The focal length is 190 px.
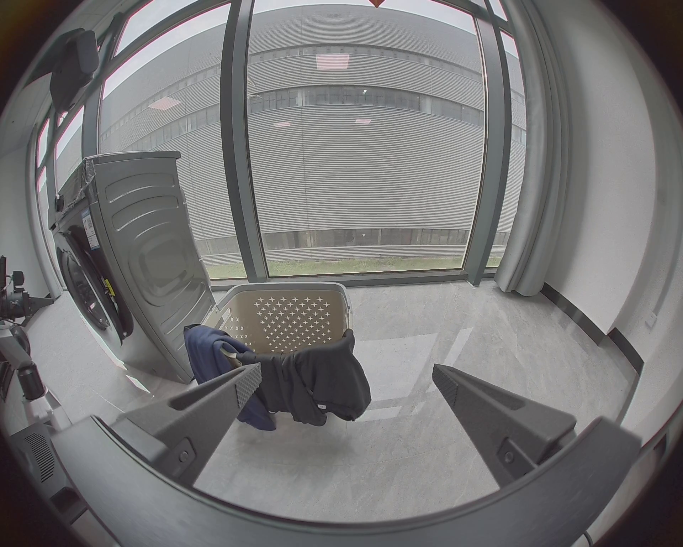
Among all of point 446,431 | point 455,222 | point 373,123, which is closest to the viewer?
point 446,431

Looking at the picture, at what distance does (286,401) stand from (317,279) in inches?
32.90

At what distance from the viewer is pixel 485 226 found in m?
0.990

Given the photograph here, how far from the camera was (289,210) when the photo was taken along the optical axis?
102.0 centimetres

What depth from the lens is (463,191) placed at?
1.008 meters

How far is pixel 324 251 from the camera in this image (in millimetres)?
1158

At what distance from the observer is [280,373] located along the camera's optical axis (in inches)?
13.74

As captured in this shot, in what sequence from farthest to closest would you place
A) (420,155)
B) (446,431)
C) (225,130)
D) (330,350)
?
(420,155)
(225,130)
(446,431)
(330,350)

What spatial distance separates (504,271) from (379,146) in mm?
1135

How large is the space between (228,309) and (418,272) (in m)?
1.156

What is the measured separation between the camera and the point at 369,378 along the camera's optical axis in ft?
2.060

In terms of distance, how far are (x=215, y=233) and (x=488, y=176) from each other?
1.764m

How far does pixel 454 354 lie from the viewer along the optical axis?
690 millimetres

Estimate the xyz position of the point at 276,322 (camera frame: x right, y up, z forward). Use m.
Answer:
(-0.236, -0.178, 0.632)

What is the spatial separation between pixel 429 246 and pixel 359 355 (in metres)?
0.867

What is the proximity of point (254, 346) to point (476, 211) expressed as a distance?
4.877 ft

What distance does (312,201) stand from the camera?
1.005 m

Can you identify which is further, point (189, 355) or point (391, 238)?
point (391, 238)

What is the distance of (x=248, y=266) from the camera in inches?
38.89

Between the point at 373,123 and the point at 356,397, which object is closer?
the point at 356,397

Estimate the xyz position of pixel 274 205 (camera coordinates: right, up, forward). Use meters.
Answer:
(-0.393, 0.390, 1.000)

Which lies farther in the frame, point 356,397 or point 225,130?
point 225,130

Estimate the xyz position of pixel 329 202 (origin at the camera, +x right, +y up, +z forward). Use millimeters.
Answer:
(-69, 402, 1015)
